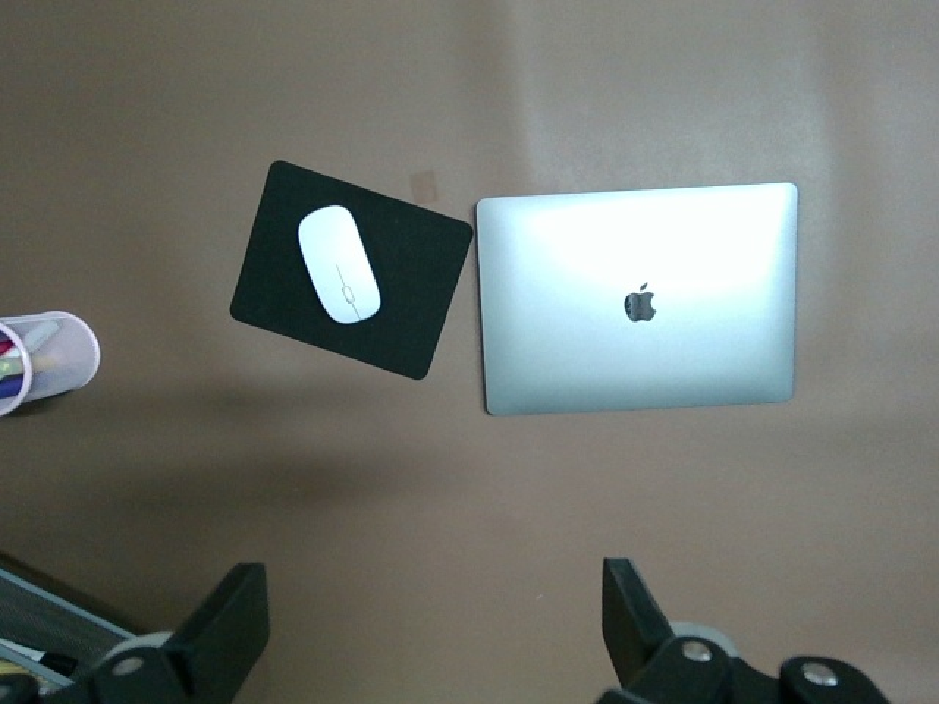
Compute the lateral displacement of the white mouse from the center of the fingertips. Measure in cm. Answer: Roughly 12.5 cm to the left.
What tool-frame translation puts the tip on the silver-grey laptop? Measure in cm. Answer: That's 16.1 cm to the right, 8.5 cm up and 39.3 cm forward.
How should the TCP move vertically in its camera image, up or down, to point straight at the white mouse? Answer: Looks like up.
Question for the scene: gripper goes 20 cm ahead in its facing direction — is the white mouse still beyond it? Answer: Yes
